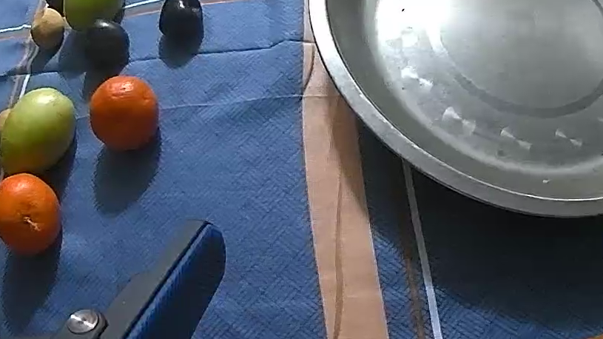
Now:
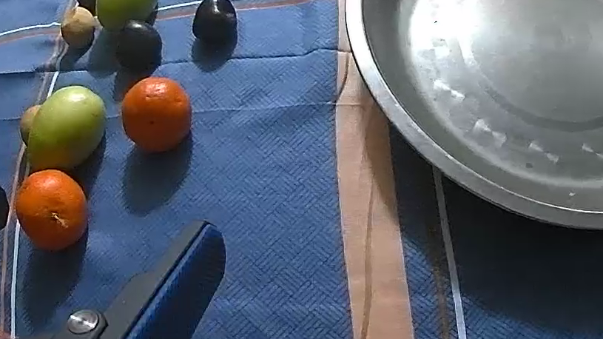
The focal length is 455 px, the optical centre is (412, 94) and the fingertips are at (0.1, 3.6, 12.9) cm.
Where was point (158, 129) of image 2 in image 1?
[125, 128]
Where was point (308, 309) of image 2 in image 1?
[280, 306]
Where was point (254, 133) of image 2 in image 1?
[221, 128]
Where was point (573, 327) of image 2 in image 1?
[551, 317]
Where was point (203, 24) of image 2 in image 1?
[170, 20]
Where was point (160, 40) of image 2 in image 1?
[127, 38]
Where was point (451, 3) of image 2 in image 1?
out of view
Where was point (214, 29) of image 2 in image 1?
[180, 25]
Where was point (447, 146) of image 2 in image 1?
[416, 136]
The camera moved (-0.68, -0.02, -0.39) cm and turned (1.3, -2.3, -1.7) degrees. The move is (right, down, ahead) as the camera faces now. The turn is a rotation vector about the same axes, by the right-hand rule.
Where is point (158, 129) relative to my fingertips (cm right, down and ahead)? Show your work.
Match in image 1: (125, 128)
Lens distortion: too large to triangulate
Depth ≈ 19.2 cm
Right of the camera ≈ -12.2 cm
Down from the camera ≈ 1.7 cm
From the fingertips = (right, down, depth) - fingertips = (-12.2, 1.7, 19.2) - (0.1, 3.6, 12.9) = (-12.3, -1.9, 6.3) cm
Between the fingers? no
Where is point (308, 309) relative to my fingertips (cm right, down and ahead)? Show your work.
Match in image 1: (280, 306)
Lens distortion: too large to triangulate
Depth ≈ 17.6 cm
Right of the camera ≈ -4.5 cm
Down from the camera ≈ 9.3 cm
From the fingertips = (right, down, depth) - fingertips = (-4.5, 9.3, 17.6) - (0.1, 3.6, 12.9) = (-4.6, 5.7, 4.7) cm
Between the fingers? no
